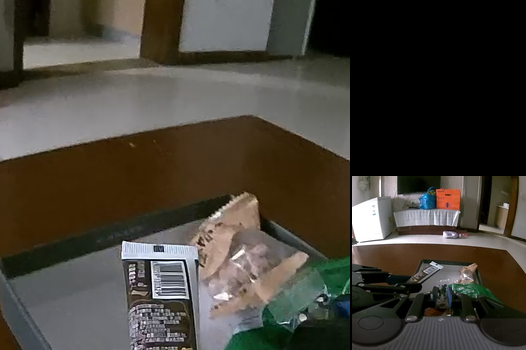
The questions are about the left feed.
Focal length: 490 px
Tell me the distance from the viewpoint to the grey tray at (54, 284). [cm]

25 cm

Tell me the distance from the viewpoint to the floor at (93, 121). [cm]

178 cm

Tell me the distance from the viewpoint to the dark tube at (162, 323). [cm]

13 cm

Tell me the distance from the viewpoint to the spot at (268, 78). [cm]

273 cm

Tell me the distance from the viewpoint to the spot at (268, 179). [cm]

44 cm

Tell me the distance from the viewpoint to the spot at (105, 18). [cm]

321 cm

